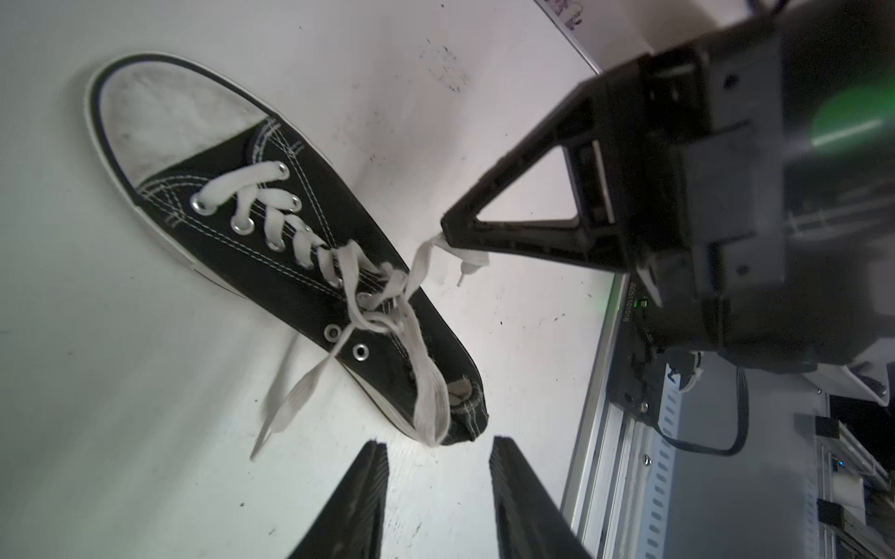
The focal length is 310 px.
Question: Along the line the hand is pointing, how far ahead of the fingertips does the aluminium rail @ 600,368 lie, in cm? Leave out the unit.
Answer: 16.9

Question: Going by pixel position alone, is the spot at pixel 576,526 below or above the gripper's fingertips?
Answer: below

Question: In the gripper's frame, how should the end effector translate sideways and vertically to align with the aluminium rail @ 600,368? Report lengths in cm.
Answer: 15.2 to the right and 12.3 down

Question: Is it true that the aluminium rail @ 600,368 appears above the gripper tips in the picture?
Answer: yes

